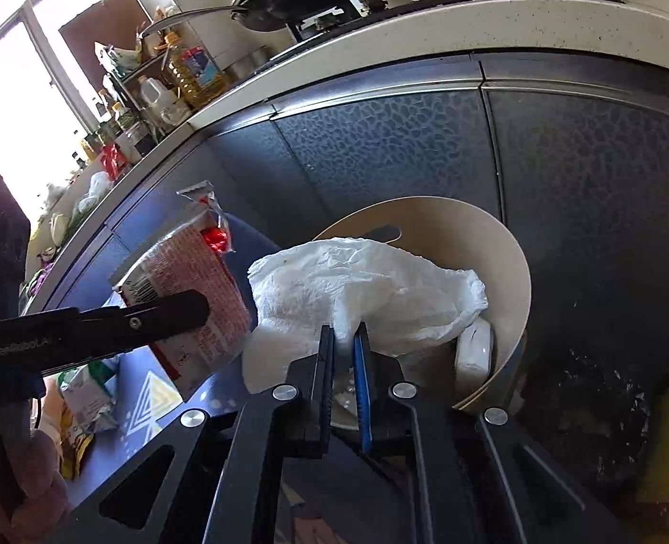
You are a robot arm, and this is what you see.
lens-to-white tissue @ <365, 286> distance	11.5 cm
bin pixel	<514, 281>
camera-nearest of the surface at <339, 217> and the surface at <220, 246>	the surface at <220, 246>
